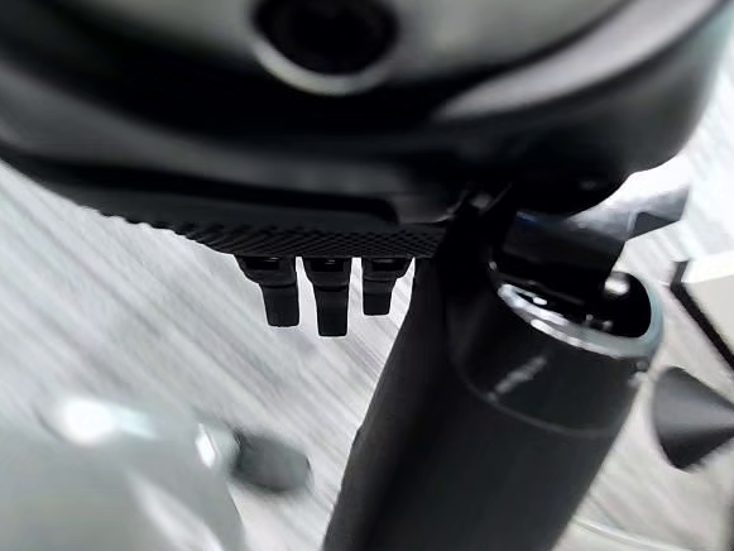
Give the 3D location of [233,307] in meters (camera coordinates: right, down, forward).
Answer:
(-0.195, 0.048, 0.569)

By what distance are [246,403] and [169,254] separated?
0.238m

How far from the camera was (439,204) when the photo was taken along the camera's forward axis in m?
0.064

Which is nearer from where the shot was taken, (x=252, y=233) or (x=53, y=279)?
(x=252, y=233)

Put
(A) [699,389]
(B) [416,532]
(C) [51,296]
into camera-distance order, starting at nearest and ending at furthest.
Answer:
(B) [416,532]
(C) [51,296]
(A) [699,389]

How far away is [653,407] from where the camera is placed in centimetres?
77.1

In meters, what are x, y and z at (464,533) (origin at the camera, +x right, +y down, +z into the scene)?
(0.019, 0.049, 0.070)

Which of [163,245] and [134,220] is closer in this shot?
[134,220]

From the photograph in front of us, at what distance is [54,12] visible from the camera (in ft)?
0.139

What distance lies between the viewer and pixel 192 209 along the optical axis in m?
0.064

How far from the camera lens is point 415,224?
0.070m

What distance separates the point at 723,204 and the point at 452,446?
4.262ft

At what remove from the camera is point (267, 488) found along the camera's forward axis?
1.766 feet

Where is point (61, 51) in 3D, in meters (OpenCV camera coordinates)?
(-0.035, -0.025, 0.046)

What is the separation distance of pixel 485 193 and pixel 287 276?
0.086m

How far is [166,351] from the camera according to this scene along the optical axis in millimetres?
539

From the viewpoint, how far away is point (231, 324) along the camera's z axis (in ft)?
1.854

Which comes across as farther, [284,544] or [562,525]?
[284,544]

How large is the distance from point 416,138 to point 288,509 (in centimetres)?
62.0

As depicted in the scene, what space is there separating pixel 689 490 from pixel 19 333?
1.286 metres

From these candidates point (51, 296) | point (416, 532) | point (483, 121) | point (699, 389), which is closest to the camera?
point (483, 121)

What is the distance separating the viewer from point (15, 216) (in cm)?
51.1

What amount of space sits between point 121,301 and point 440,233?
57.6 centimetres
